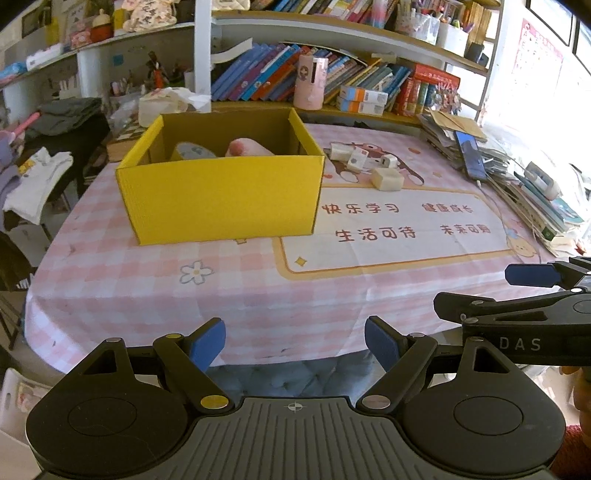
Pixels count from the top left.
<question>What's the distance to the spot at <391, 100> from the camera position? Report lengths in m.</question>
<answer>Estimated at 0.80 meters.</answer>
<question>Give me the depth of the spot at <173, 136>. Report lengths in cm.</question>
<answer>I'd estimate 42 centimeters.</answer>
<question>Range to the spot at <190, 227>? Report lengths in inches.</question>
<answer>It's about 13 inches away.</answer>
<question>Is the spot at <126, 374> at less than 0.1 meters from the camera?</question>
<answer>Yes</answer>
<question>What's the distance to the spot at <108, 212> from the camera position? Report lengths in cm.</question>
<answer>Roughly 38 centimeters.</answer>
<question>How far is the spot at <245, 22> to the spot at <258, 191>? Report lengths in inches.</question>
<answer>Approximately 27 inches.</answer>
